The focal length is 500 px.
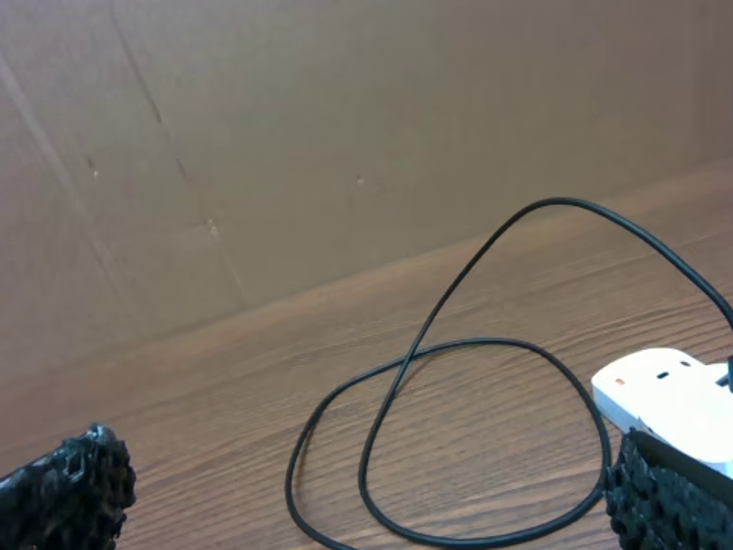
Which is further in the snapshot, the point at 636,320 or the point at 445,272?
the point at 445,272

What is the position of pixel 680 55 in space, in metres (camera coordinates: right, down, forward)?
(0.360, -0.251, 0.554)

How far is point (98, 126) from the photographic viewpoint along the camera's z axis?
1.845ft

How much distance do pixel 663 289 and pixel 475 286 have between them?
0.563 ft

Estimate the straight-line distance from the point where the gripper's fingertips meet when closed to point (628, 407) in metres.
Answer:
0.242

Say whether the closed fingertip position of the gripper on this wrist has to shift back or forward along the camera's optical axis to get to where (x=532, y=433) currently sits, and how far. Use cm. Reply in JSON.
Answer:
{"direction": "forward", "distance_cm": 22.8}

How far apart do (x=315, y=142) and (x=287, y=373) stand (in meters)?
0.266

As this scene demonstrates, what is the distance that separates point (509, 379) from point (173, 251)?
44.2cm

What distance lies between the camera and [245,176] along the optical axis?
59.0 centimetres

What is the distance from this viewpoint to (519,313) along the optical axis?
1.450 feet

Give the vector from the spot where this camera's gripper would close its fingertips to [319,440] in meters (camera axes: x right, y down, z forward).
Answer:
(-0.038, 0.094, 0.291)

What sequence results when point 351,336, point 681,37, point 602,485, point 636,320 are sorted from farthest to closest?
1. point 681,37
2. point 351,336
3. point 636,320
4. point 602,485

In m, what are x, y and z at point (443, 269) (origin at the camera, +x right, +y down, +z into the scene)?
(0.089, -0.006, 0.568)

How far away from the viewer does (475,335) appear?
0.437 m

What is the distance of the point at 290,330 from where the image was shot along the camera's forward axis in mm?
563

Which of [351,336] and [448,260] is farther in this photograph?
[448,260]

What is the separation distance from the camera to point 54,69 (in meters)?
0.539

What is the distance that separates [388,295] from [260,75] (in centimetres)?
28.2

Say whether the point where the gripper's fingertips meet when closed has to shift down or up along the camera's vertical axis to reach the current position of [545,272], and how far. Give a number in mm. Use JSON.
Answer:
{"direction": "up", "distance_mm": 37}

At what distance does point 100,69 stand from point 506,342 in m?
0.510

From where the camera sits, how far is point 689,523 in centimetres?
7.2

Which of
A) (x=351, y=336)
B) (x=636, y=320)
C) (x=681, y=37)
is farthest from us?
(x=681, y=37)

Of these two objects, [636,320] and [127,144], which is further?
[127,144]

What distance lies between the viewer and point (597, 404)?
0.314m

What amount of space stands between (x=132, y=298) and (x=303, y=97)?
0.338 meters

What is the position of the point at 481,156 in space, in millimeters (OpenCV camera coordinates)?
(138, -142, 591)

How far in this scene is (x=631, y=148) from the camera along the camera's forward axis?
23.41 inches
